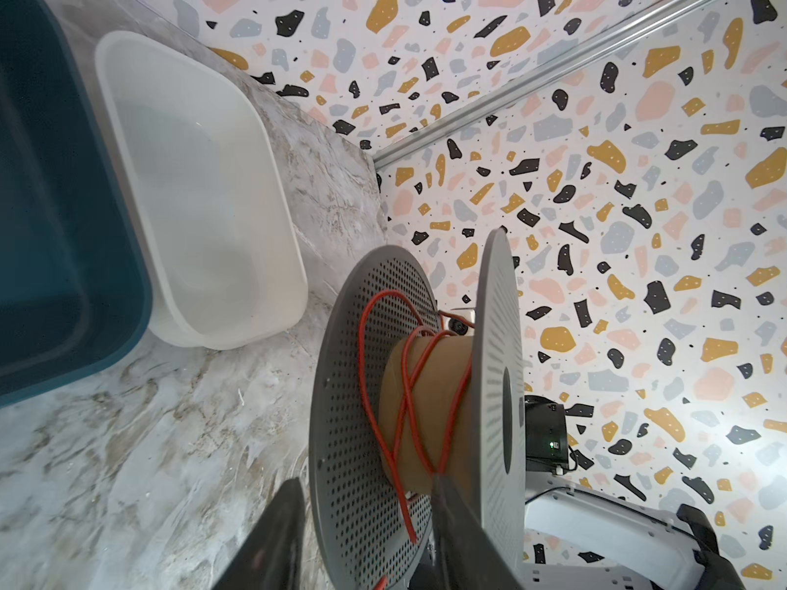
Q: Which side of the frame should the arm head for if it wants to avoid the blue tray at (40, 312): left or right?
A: Right
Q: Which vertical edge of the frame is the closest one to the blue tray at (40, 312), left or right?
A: Left
